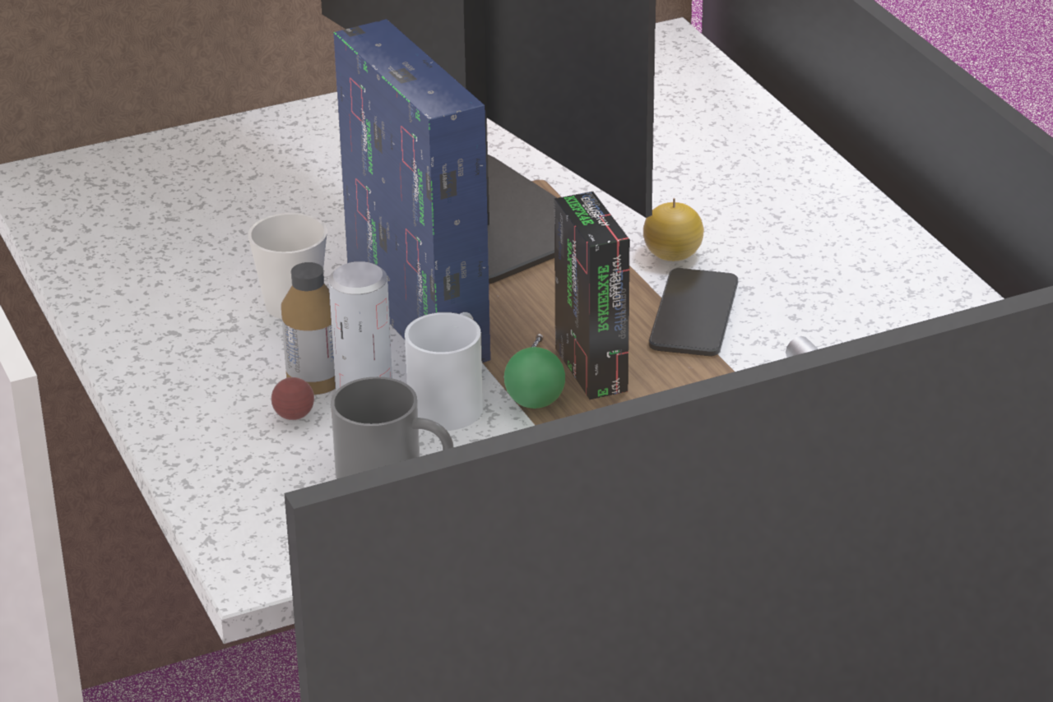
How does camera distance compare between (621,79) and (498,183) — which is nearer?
(621,79)

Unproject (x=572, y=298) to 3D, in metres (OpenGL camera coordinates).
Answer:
(0.043, 0.048, -2.368)

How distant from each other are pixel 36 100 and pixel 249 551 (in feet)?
2.503

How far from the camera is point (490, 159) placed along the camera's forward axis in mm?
2747

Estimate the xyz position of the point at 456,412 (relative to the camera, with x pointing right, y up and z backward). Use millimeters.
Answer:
(-64, -56, -2336)

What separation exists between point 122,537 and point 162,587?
0.332ft

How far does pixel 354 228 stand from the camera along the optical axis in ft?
8.225

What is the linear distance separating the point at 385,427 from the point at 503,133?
67.3 centimetres

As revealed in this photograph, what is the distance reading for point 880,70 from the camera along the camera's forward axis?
2714 mm

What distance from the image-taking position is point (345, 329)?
2324mm

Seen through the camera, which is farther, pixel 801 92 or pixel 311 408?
pixel 801 92

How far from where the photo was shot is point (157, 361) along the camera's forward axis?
244.7 centimetres

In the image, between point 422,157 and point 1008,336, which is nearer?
point 1008,336

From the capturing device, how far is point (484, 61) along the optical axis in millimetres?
2527

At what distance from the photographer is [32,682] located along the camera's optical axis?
86.87 inches

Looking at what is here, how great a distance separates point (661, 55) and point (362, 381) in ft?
2.747

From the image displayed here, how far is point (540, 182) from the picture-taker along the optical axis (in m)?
2.724
